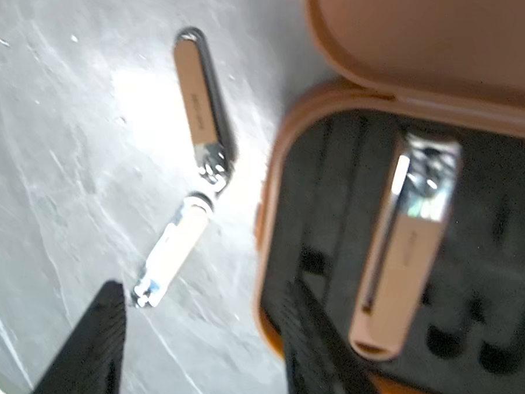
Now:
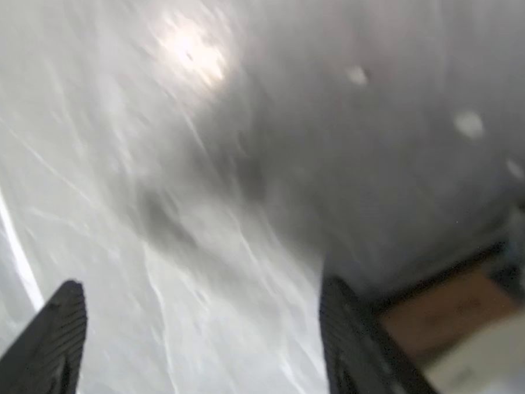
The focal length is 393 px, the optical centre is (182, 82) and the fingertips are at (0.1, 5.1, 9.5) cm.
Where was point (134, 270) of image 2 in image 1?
[39, 252]
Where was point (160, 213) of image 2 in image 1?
[48, 210]
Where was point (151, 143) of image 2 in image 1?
[36, 170]
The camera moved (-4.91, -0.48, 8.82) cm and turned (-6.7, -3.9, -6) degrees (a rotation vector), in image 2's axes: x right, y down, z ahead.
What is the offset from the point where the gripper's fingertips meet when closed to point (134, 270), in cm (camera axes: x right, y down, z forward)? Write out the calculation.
Same point in image 1: (39, 252)
Lens distortion: small
Corrected for the turn = (39, 252) rotated by (6.7, 3.9, 6) degrees = (60, 183)
Disparity in y = 183 − 270 = -87 px
Pixels from centre = 183 − 82 = 101 px
Depth = (focal length × move down − pixels from centre × move ahead) ÷ disparity = (393 × (-0.48) − 101 × 8.82) ÷ (-87) = (-188.64 − 890.82) ÷ (-87) = -1079.46 ÷ (-87) = 12.4 cm
Right of the camera ≈ -1.5 cm
Down from the camera ≈ 5.5 cm
Offset = (right, down, depth) − fingertips = (-1.5, 5.5, 12.4) − (0.1, 5.1, 9.5) = (-1.6, 0.4, 2.9) cm
Would closing now pinch that exact spot? no
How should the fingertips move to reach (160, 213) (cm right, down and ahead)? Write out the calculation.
Same point in image 1: (48, 210)
Lens distortion: small
Corrected for the turn = (48, 210) rotated by (6.7, 3.9, 6) degrees = (71, 146)
Disparity in x = 71 − 160 = -89 px
Pixels from centre = 71 − 182 = -111 px
Depth = (focal length × move right − pixels from centre × move ahead) ÷ disparity = (393 × (-4.91) − (-111) × 8.82) ÷ (-89) = (-1929.63 − (-979.02)) ÷ (-89) = -950.61 ÷ (-89) = 10.7 cm
Right of the camera ≈ -0.6 cm
Down from the camera ≈ 3.3 cm
Offset = (right, down, depth) − fingertips = (-0.6, 3.3, 10.7) − (0.1, 5.1, 9.5) = (-0.7, -1.8, 1.2) cm
Would closing now pinch that exact spot? no
